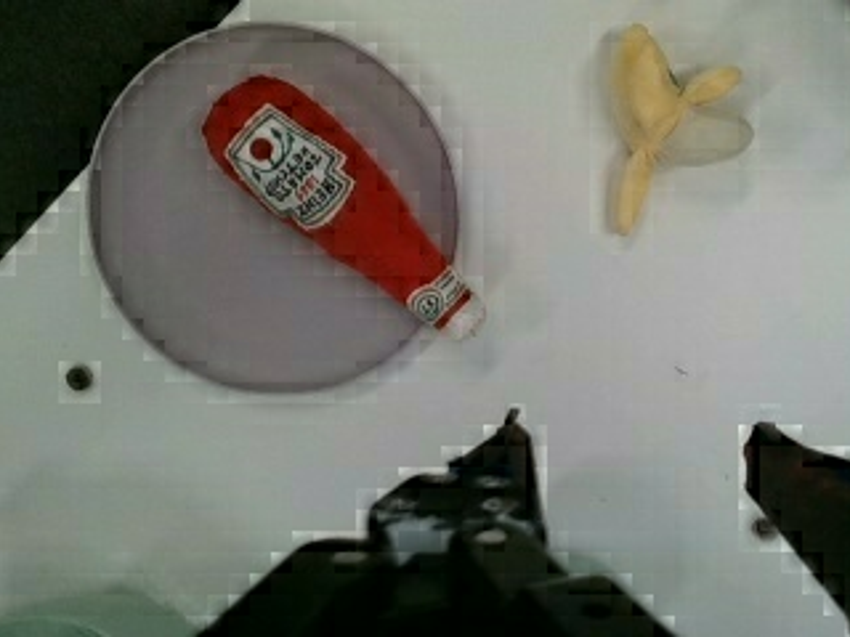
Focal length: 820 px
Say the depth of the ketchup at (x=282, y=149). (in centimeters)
50.7 cm
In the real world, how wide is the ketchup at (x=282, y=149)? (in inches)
2.4 in
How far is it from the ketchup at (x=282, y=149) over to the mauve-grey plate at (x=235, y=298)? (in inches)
4.1 in
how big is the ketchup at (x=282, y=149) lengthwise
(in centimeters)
21.2 cm
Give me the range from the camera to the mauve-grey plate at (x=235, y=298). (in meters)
0.541 m
